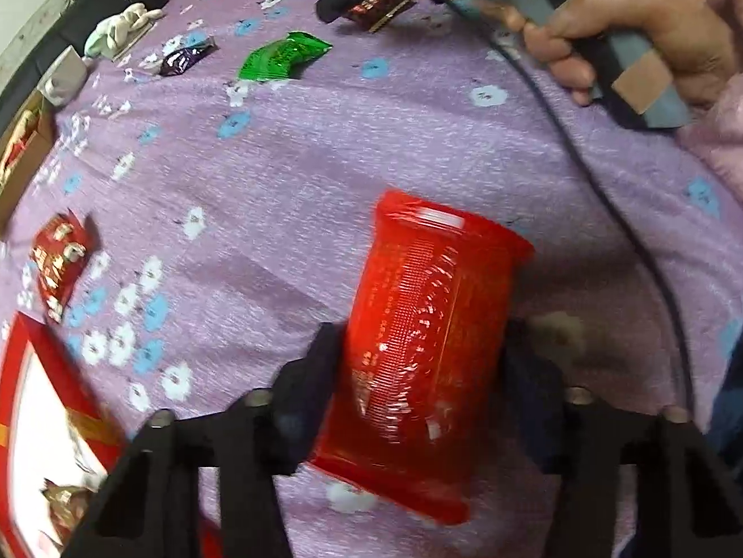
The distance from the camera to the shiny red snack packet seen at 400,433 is 0.086 m.
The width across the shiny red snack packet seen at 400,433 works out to 0.046 m.
